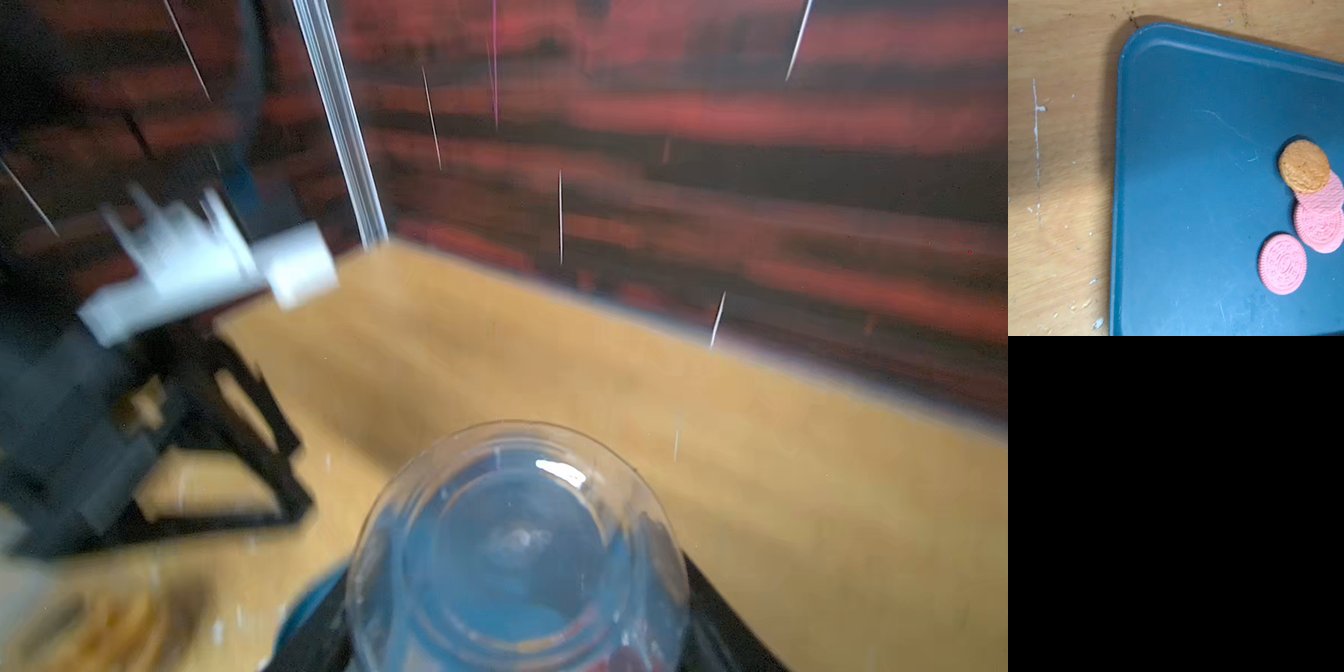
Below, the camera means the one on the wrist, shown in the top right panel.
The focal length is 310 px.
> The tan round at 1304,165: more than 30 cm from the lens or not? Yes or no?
No.
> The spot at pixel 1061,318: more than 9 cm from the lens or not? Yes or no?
Yes.
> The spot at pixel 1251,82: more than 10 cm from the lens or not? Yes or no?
Yes.
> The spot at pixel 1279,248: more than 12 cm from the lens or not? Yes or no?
Yes.
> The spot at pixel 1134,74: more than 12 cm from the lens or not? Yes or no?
Yes.
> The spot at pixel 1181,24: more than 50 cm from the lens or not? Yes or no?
No.
